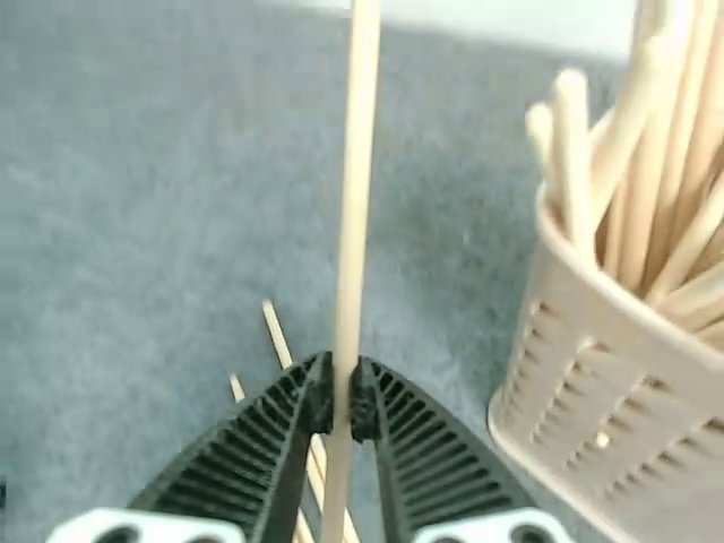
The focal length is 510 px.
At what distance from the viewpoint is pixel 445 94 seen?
37.8cm

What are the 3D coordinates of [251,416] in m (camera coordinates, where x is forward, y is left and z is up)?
(0.102, 0.025, -0.029)

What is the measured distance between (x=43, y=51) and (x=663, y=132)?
519 millimetres

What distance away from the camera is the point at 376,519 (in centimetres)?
22.9

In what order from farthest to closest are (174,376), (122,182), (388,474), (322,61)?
(322,61)
(122,182)
(174,376)
(388,474)

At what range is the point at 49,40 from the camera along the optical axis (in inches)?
18.41

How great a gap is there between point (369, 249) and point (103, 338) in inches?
6.31

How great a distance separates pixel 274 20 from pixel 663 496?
1.469 feet

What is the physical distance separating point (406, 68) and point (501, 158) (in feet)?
0.390

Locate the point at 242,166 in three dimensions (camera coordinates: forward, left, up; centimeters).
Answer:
(35.5, 9.3, 7.3)

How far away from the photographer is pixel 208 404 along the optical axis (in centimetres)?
26.5

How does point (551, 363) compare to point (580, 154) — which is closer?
point (580, 154)

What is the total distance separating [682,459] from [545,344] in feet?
0.154

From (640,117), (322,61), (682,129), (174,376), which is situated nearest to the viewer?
(640,117)

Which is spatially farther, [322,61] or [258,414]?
[322,61]

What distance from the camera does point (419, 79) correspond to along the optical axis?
0.390 m

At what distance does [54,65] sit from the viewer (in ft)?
1.456

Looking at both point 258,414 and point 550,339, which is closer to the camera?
point 258,414

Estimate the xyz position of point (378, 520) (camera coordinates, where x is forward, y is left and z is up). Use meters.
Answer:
(0.228, -0.001, -0.111)

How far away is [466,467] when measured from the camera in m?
0.090

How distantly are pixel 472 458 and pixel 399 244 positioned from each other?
222 millimetres

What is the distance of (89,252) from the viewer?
1.068 feet

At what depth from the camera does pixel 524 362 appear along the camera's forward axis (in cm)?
17.5
